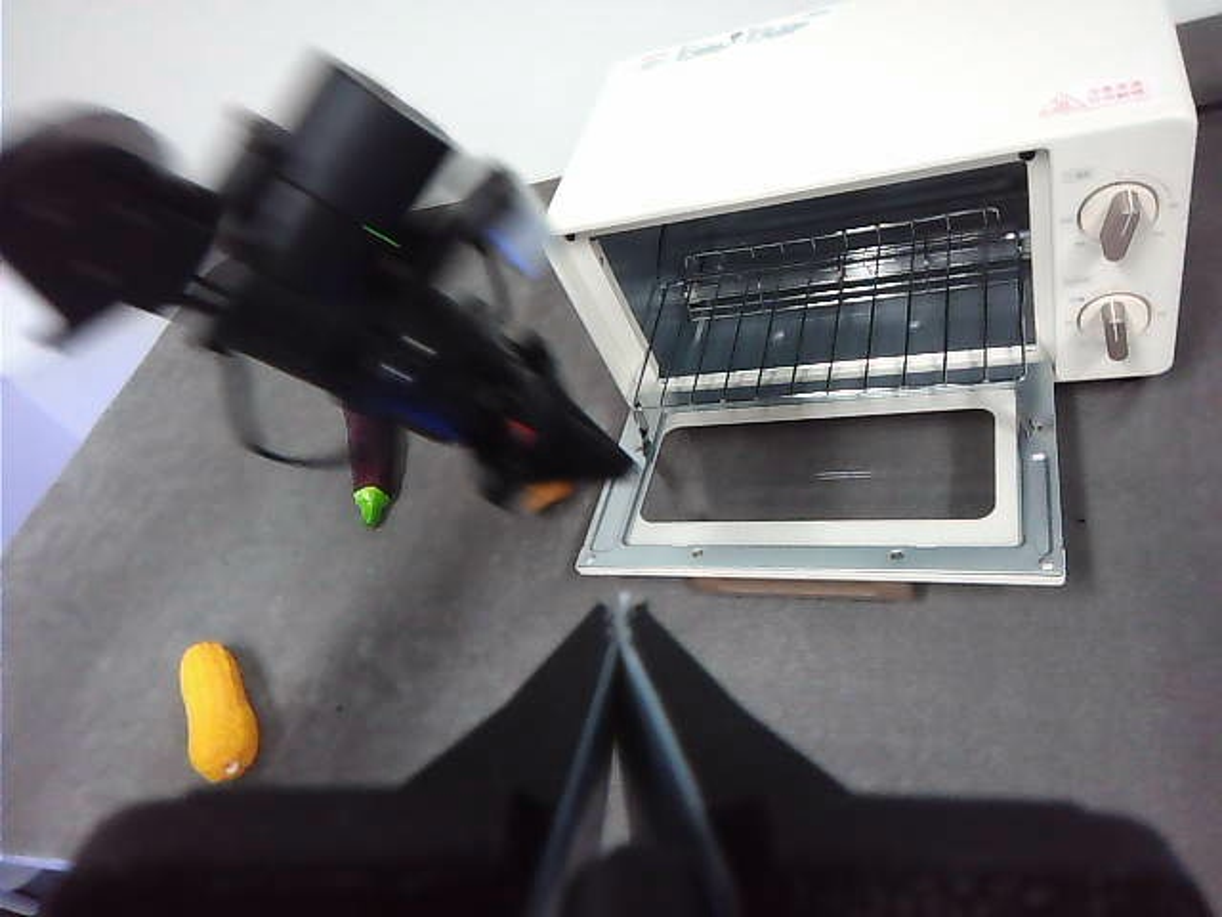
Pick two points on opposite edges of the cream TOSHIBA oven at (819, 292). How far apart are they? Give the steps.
Physical size ≈ 35.9 cm
Endpoints: (568, 292), (1179, 292)
Size in the image = 1179 − 568 = 611 px
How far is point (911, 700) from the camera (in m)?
0.48
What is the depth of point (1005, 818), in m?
0.06
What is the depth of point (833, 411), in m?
0.59
